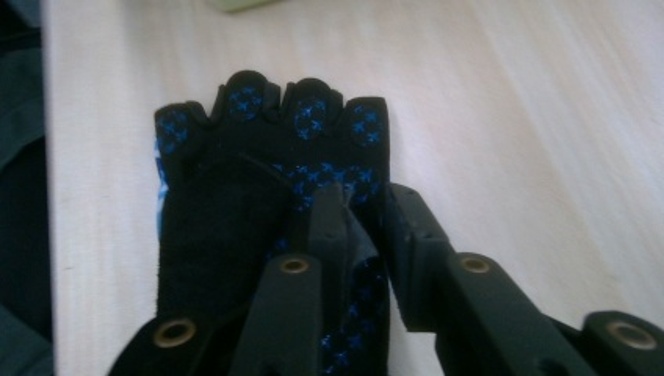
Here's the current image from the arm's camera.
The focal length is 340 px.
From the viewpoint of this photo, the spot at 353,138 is 4 inches away.
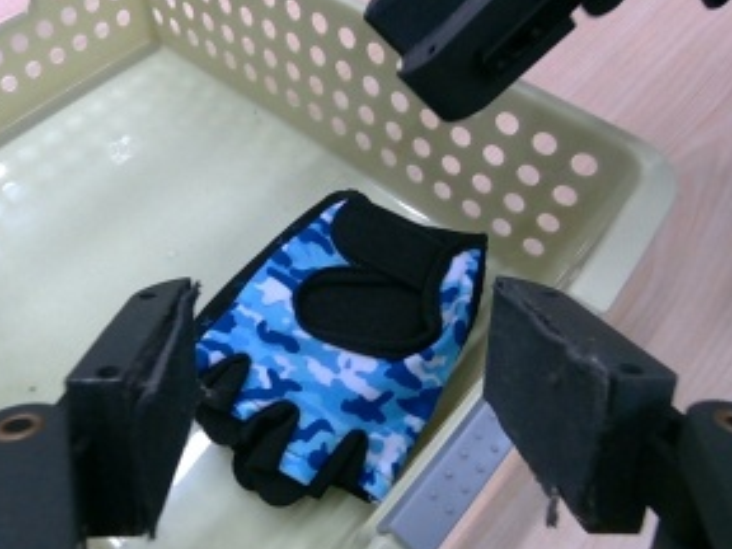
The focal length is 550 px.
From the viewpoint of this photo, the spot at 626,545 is 8 inches away.
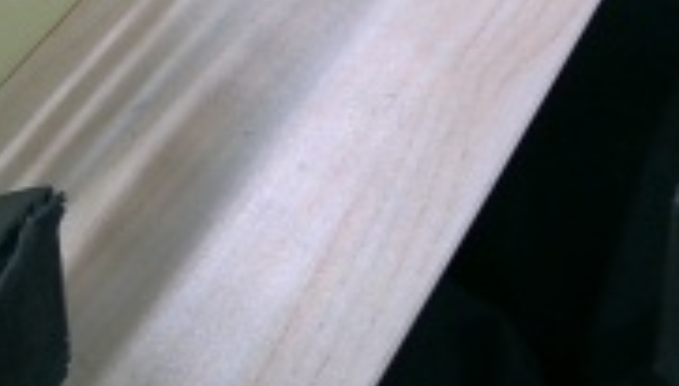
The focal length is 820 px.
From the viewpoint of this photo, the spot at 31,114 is 5 inches away.
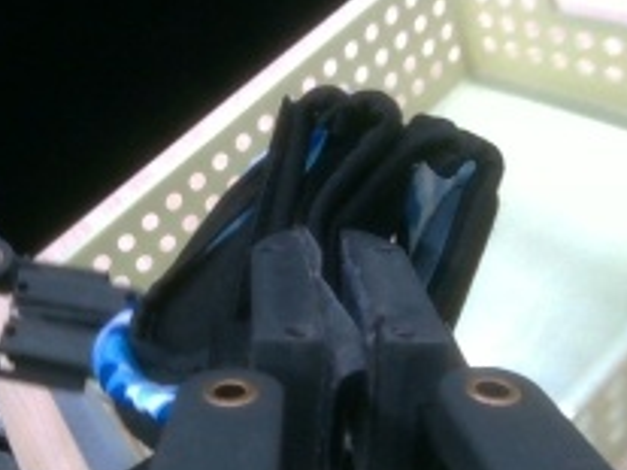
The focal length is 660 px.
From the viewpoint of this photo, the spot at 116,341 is 5 inches away.
